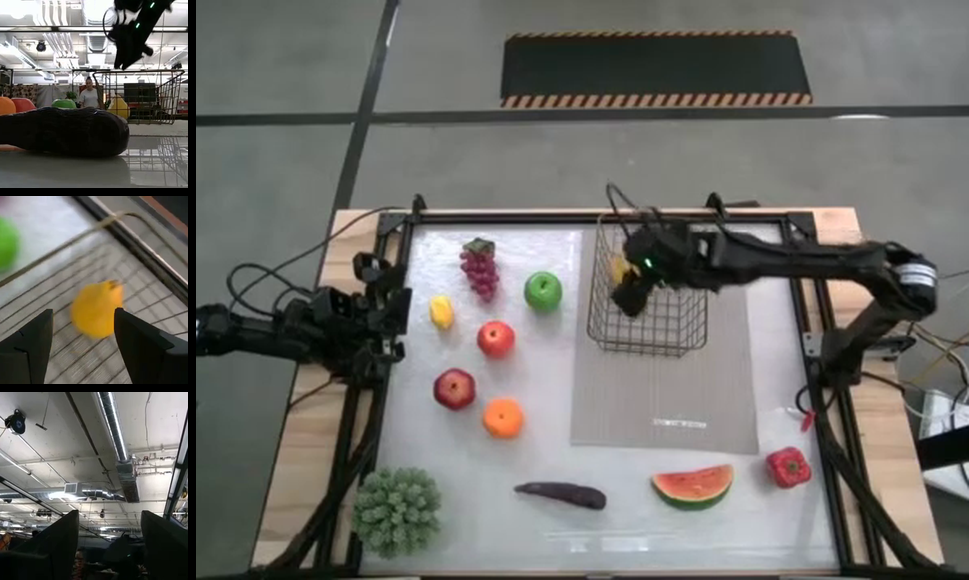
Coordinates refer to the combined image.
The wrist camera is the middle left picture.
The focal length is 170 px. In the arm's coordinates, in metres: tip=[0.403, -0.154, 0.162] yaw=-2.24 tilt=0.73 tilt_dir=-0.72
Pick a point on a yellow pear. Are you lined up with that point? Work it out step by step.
Yellow pear: at (96, 308)
Spot straight below the gripper: (72, 340)
Error right in the picture ≈ 0.026 m
Error up in the picture ≈ 0.033 m
Picture right, in the arm's axes = (cos(yaw), sin(yaw)) = (cos(-2.24), sin(-2.24)) = (-0.620, -0.784)
Picture up, in the arm's axes = (-sin(yaw), cos(yaw)) = (0.784, -0.620)
Move = error right · picture right + error up · picture up = 0.026 · (-0.620, -0.784) + 0.033 · (0.784, -0.620) = (0.010, -0.041) m
Target = tip + move = (0.403, -0.154) + (0.010, -0.041) = (0.413, -0.195) m
Length of the move = √(0.010² + (-0.041)²) = 0.042 m
Lined up (within 0.02 m)? 0.042 ≥ 0.02, so no
